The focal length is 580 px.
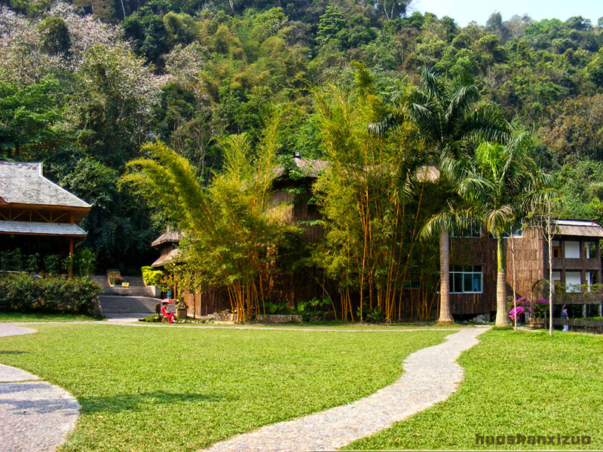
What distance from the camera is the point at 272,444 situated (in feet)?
16.0

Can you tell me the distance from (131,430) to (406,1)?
82540 mm

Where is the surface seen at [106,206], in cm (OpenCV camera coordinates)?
(-1200, -118, 3556)

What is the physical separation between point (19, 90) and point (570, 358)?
122ft

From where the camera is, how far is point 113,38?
2016 inches

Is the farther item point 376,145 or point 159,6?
point 159,6

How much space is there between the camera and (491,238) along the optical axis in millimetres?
25375

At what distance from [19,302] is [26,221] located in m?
5.76

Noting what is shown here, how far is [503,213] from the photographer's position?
16859 millimetres

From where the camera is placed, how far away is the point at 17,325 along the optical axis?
17859 millimetres

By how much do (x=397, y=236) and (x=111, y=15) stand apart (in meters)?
53.4

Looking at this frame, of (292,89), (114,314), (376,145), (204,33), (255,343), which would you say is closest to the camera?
(255,343)

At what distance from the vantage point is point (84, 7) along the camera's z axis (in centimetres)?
6069

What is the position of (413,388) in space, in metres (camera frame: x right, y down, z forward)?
(1.41, 2.05, 7.29)

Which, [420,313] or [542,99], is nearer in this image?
[420,313]

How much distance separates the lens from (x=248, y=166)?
838 inches

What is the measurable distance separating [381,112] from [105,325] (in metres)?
11.6

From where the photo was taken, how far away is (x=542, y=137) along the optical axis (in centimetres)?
4934

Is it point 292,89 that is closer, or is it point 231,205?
point 231,205

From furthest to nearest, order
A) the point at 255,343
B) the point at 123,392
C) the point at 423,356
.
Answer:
the point at 255,343, the point at 423,356, the point at 123,392

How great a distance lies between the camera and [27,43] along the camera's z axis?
46.5 m

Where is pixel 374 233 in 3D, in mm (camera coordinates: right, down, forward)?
(2466, 268, 19578)

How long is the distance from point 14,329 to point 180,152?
25505 millimetres
